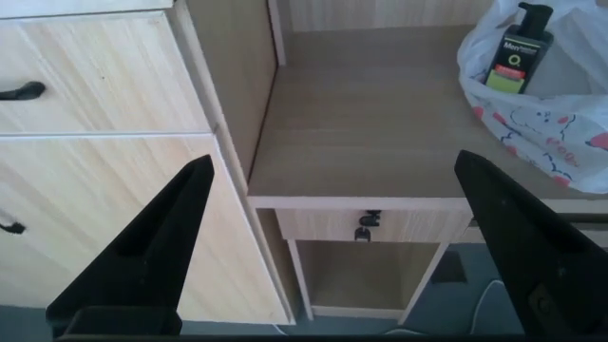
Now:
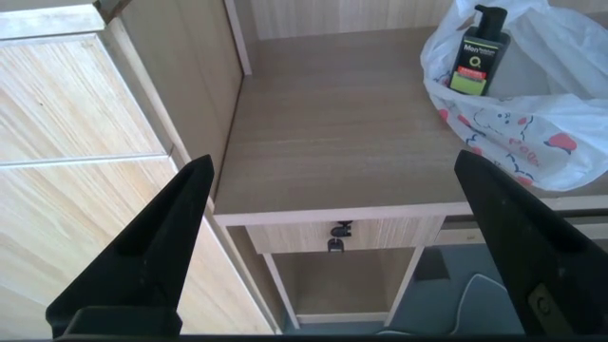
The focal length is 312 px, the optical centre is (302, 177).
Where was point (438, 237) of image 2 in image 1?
[464, 234]
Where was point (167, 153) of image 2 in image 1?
[212, 131]
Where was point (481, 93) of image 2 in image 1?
[518, 92]
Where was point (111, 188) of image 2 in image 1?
[154, 163]
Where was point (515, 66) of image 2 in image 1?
[555, 68]
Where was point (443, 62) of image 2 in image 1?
[480, 60]
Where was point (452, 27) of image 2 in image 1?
[492, 24]
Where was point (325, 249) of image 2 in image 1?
[351, 238]
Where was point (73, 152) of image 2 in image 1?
[125, 126]
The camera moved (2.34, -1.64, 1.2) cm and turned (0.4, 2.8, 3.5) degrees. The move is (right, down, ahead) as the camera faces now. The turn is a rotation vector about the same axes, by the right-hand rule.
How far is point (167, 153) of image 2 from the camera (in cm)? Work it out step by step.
Same point in image 1: (212, 131)
Lens distortion: small
Without the rotation = (212, 131) rotated by (-0.4, -2.8, -3.5) degrees = (193, 139)
Disparity in x = 193 - 167 = 26 px
Pixels from centre = 193 - 302 = -109 px
Depth = (focal length · move right - pixels from centre · move ahead) / disparity = (312 · 2.34 - (-109) · 1.2) / 26 = (730.08 - (-130.8)) / 26 = 860.88 / 26 = 33.1 cm
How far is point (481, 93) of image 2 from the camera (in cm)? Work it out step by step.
Same point in image 1: (518, 92)
Lens distortion: small
Without the rotation = (518, 92) rotated by (-0.4, -2.8, -3.5) degrees = (491, 85)
Disparity in x = 491 - 481 = 10 px
Pixels from centre = 491 - 302 = 189 px
Depth = (focal length · move right - pixels from centre · move ahead) / disparity = (312 · 2.34 - 189 · 1.2) / 10 = (730.08 - 226.8) / 10 = 503.28 / 10 = 50.3 cm
